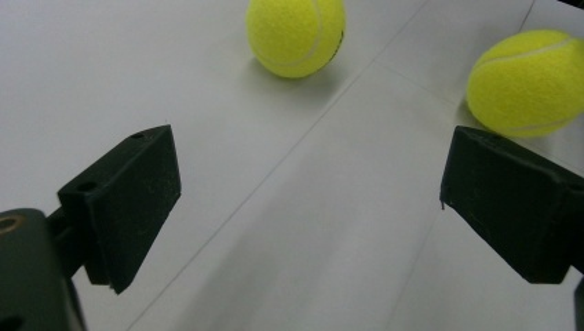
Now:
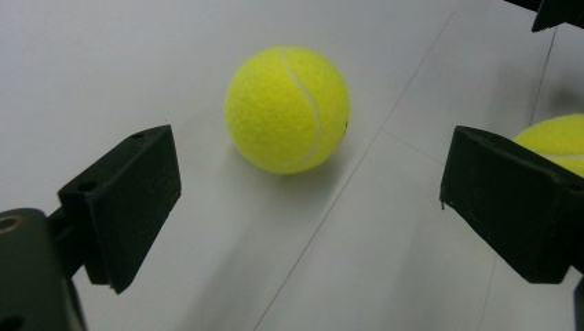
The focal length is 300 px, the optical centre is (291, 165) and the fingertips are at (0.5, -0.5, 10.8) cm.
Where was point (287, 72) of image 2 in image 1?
out of view
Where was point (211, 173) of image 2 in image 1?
[232, 79]
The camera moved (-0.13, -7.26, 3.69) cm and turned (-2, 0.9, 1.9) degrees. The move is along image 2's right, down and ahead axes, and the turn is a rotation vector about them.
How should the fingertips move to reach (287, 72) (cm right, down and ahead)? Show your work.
Same point in image 1: out of view, so can't triangulate
Depth ~ 13.2 cm
Right of the camera = (x - centre x) * depth / focal length = (287 - 291) * 13.2 / 300 = -0.2 cm
Down from the camera = (y - centre y) * depth / focal length = (72 - 165) * 13.2 / 300 = -4.1 cm
From the fingertips = (right, down, depth) - fingertips = (-0.2, -4.1, 13.2) - (0.5, -0.5, 10.8) = (-0.7, -3.6, 2.4) cm
Between the fingers? no
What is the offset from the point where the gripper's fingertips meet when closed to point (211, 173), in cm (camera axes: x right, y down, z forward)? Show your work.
Same point in image 1: (232, 79)
Lens distortion: small
With the camera's turn undone = (232, 79) rotated by (2, -0.9, -1.9) degrees = (223, 69)
Disparity in y = 69 - 173 = -104 px
Pixels from centre = 69 - 165 = -96 px
Depth = (focal length * move down - pixels from centre * move ahead) / disparity = (300 * (-7.26) - (-96) * 3.69) / (-104) = (-2178 - (-354.24)) / (-104) = -1823.76 / (-104) = 17.5 cm
Right of the camera = (x - centre x) * depth / focal length = (211 - 291) * 17.5 / 300 = -4.7 cm
Down from the camera = (y - centre y) * depth / focal length = (173 - 165) * 17.5 / 300 = 0.5 cm
From the fingertips = (right, down, depth) - fingertips = (-4.7, 0.5, 17.5) - (0.5, -0.5, 10.8) = (-5.2, 1.0, 6.7) cm
Between the fingers? no
